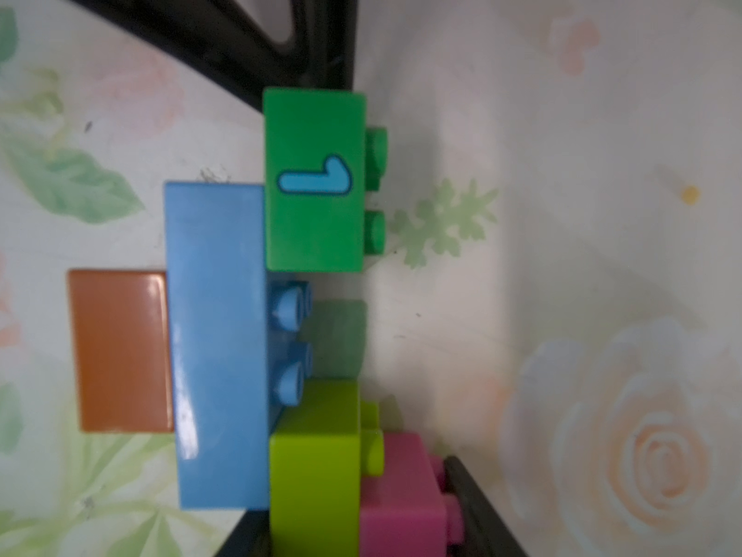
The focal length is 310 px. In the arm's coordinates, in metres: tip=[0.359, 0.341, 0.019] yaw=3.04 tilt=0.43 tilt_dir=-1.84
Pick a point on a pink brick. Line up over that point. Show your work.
Pink brick: at (404, 496)
Going straight down, the gripper lands at: (370, 469)
Offset right in the image ≈ 0.006 m
Offset up in the image ≈ 0.006 m (as if seen from straight overhead; perspective puts the point's pixel below the landing spot)
Image right, in the arm's axes = (cos(yaw), sin(yaw)) = (cos(3.04), sin(3.04)) = (-0.995, 0.101)
Image up, in the arm's axes = (-sin(yaw), cos(yaw)) = (-0.101, -0.995)
Move = offset right × image right + offset up × image up = 0.006 × (-0.995, 0.101) + 0.006 × (-0.101, -0.995) = (-0.007, -0.005) m
Goal = tip + move = (0.359, 0.341) + (-0.007, -0.005) = (0.352, 0.336) m
Length of the move = √((-0.007)² + (-0.005)²) = 0.009 m
Lined up before the move (within 0.02 m)? 0.009 < 0.02, so yes
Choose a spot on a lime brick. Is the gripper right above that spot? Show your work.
Lime brick: at (316, 458)
Going straight down, the gripper lands at: (370, 469)
Offset right in the image ≈ -0.014 m
Offset up in the image ≈ 0.017 m
Image right, in the arm's axes = (cos(yaw), sin(yaw)) = (cos(3.04), sin(3.04)) = (-0.995, 0.101)
Image up, in the arm's axes = (-sin(yaw), cos(yaw)) = (-0.101, -0.995)
Move = offset right × image right + offset up × image up = -0.014 × (-0.995, 0.101) + 0.017 × (-0.101, -0.995) = (0.012, -0.018) m
Goal = tip + move = (0.359, 0.341) + (0.012, -0.018) = (0.371, 0.323) m
Length of the move = √(0.012² + (-0.018)²) = 0.022 m
Lined up (within 0.02 m)? 0.022 ≥ 0.02, so no
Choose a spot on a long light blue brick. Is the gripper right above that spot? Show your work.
Long light blue brick: at (220, 338)
Going straight down, the gripper lands at: (370, 469)
Offset right in the image ≈ -0.034 m
Offset up in the image ≈ 0.043 m
Image right, in the arm's axes = (cos(yaw), sin(yaw)) = (cos(3.04), sin(3.04)) = (-0.995, 0.101)
Image up, in the arm's axes = (-sin(yaw), cos(yaw)) = (-0.101, -0.995)
Move = offset right × image right + offset up × image up = -0.034 × (-0.995, 0.101) + 0.043 × (-0.101, -0.995) = (0.029, -0.046) m
Goal = tip + move = (0.359, 0.341) + (0.029, -0.046) = (0.388, 0.295) m
Length of the move = √(0.029² + (-0.046)²) = 0.054 m
Lined up (within 0.02 m)? 0.054 ≥ 0.02, so no
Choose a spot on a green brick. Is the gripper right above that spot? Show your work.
Green brick: at (316, 178)
Going straight down, the gripper lands at: (370, 469)
Offset right in the image ≈ -0.014 m
Offset up in the image ≈ 0.074 m
Image right, in the arm's axes = (cos(yaw), sin(yaw)) = (cos(3.04), sin(3.04)) = (-0.995, 0.101)
Image up, in the arm's axes = (-sin(yaw), cos(yaw)) = (-0.101, -0.995)
Move = offset right × image right + offset up × image up = -0.014 × (-0.995, 0.101) + 0.074 × (-0.101, -0.995) = (0.006, -0.075) m
Goal = tip + move = (0.359, 0.341) + (0.006, -0.075) = (0.365, 0.266) m
Length of the move = √(0.006² + (-0.075)²) = 0.075 m
Lined up (within 0.02 m)? 0.075 ≥ 0.02, so no
